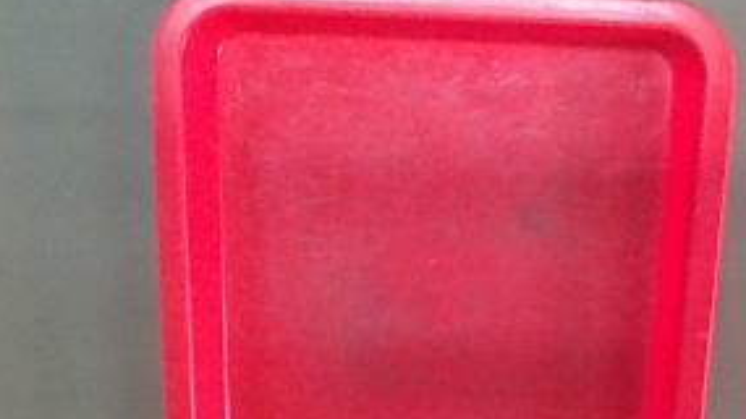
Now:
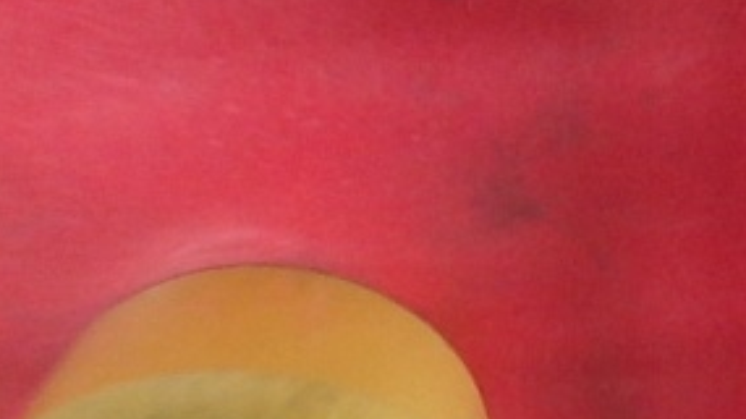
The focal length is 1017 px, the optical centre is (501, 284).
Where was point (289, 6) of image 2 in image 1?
[451, 121]
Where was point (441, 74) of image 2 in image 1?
[510, 159]
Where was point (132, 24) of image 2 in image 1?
[385, 119]
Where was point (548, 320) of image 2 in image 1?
[541, 281]
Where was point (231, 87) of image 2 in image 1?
[420, 151]
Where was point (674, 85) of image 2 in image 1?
[610, 179]
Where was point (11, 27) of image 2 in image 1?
[335, 112]
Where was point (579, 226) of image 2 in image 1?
[561, 237]
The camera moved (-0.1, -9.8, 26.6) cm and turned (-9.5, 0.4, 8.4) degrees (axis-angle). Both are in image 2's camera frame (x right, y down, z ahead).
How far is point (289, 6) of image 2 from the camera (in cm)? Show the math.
Match in image 1: (451, 121)
Lens distortion: small
Corrected for the turn = (451, 121) rotated by (9.5, -0.4, -8.4) degrees = (405, -48)
Parallax in x = 405 - 289 = 116 px
Pixels from centre = 405 - 501 = -96 px
Depth = (focal length · move right - pixels from centre · move ahead) / parallax = (1017 · (-0.1) - (-96) · 26.6) / 116 = (-101.7 - (-2553.6)) / 116 = 2451.9 / 116 = 21.1 cm
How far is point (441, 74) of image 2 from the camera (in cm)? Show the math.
Match in image 1: (510, 159)
Lens distortion: small
Corrected for the turn = (510, 159) rotated by (9.5, -0.4, -8.4) degrees = (471, -16)
Parallax in y = -16 - 74 = -90 px
Pixels from centre = -16 - 284 = -300 px
Depth = (focal length · move down - pixels from centre · move ahead) / parallax = (1017 · (-9.8) - (-300) · 26.6) / (-90) = (-9966.6 - (-7980)) / (-90) = -1986.6 / (-90) = 22.1 cm
